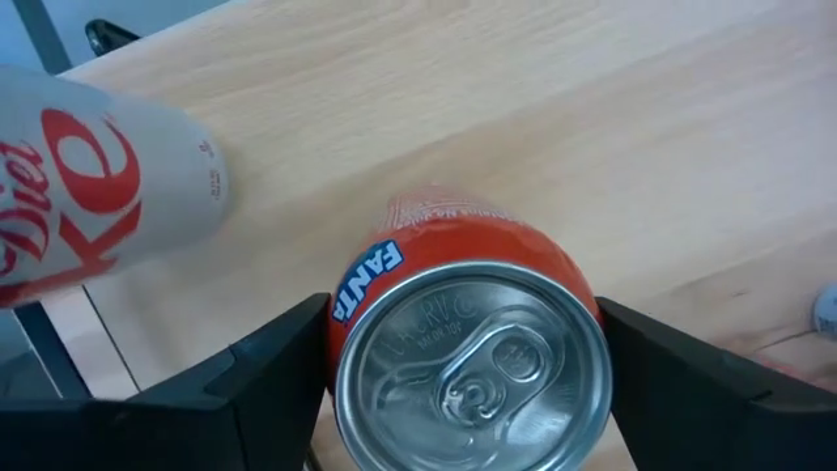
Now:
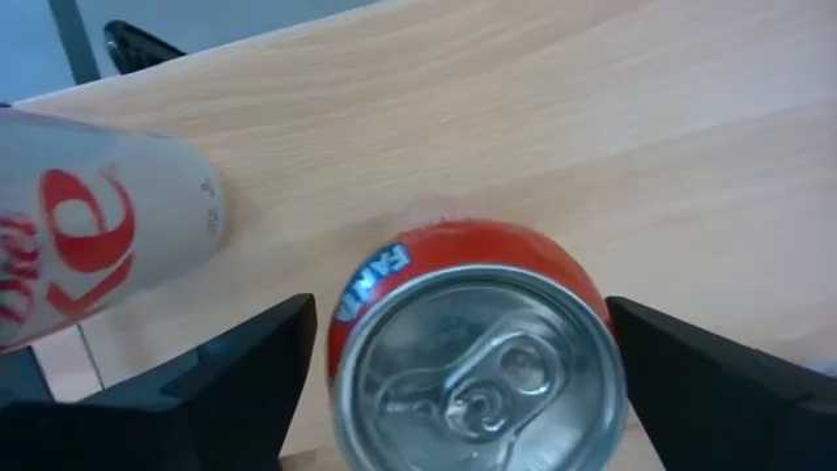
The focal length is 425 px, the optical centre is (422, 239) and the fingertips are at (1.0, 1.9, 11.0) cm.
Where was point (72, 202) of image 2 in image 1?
[75, 139]
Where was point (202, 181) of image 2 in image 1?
[200, 143]
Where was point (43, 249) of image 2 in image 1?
[52, 183]
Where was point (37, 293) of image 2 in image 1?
[51, 227]
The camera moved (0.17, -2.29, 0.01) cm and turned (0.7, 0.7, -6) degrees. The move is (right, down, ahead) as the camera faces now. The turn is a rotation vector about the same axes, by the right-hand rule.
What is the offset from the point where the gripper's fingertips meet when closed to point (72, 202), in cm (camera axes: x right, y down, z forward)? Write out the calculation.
Same point in image 1: (75, 139)
Lens distortion: small
Corrected for the turn = (75, 139) rotated by (-0.7, -0.7, 6) degrees = (80, 107)
Parallax in y = 107 - 202 = -95 px
Pixels from centre = 107 - 239 = -132 px
Depth = (focal length × move down - pixels from centre × move ahead) / parallax = (425 × (-2.29) - (-132) × 0.01) / (-95) = (-973.25 - (-1.32)) / (-95) = -971.93 / (-95) = 10.2 cm
Right of the camera = (x - centre x) × depth / focal length = (72 - 422) × 10.2 / 425 = -8.4 cm
Down from the camera = (y - centre y) × depth / focal length = (202 - 239) × 10.2 / 425 = -0.9 cm
Offset = (right, down, depth) - fingertips = (-8.4, -0.9, 10.2) - (1.0, 1.9, 11.0) = (-9.4, -2.8, -0.8) cm
Between the fingers? no
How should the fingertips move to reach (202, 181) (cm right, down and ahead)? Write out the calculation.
Same point in image 1: (200, 143)
Lens distortion: small
Corrected for the turn = (200, 143) rotated by (-0.7, -0.7, 6) degrees = (205, 125)
Parallax in y = 125 - 181 = -56 px
Pixels from centre = 125 - 239 = -114 px
Depth = (focal length × move down - pixels from centre × move ahead) / parallax = (425 × (-2.29) - (-114) × 0.01) / (-56) = (-973.25 - (-1.14)) / (-56) = -972.11 / (-56) = 17.4 cm
Right of the camera = (x - centre x) × depth / focal length = (202 - 422) × 17.4 / 425 = -9.0 cm
Down from the camera = (y - centre y) × depth / focal length = (181 - 239) × 17.4 / 425 = -2.4 cm
Offset = (right, down, depth) - fingertips = (-9.0, -2.4, 17.4) - (1.0, 1.9, 11.0) = (-10.0, -4.3, 6.4) cm
Between the fingers? no
